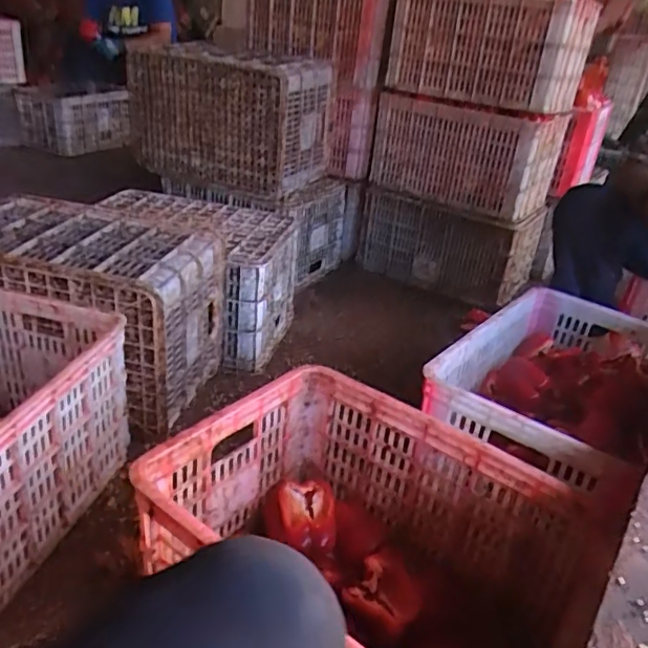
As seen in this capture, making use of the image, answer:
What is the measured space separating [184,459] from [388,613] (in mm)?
327

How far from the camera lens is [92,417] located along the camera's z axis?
969mm

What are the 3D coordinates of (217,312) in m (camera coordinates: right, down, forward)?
(-0.230, -0.024, 1.293)

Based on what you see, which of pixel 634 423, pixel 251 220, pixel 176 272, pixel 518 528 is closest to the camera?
pixel 518 528

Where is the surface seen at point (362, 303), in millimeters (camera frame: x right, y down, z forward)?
(124, -66, 1933)

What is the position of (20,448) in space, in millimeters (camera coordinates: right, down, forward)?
(-402, 165, 792)

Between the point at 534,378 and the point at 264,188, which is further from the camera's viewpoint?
the point at 264,188

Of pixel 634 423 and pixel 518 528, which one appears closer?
pixel 518 528

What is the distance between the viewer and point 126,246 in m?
1.103

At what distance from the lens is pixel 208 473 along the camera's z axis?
31.37 inches

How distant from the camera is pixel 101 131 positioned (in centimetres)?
266.6

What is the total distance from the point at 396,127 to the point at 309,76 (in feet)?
1.100

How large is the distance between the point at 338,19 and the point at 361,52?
0.367 feet

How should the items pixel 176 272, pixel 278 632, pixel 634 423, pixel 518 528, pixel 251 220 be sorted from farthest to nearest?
pixel 251 220, pixel 176 272, pixel 634 423, pixel 518 528, pixel 278 632

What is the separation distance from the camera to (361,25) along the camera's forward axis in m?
1.695

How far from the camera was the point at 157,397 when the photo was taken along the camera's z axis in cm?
110.7

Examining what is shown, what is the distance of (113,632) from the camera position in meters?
0.337

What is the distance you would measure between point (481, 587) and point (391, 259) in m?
1.213

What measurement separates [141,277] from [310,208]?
75.7cm

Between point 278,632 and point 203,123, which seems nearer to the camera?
point 278,632

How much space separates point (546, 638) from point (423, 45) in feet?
4.598

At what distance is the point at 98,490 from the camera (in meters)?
1.027

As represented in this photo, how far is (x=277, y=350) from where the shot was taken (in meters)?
1.514
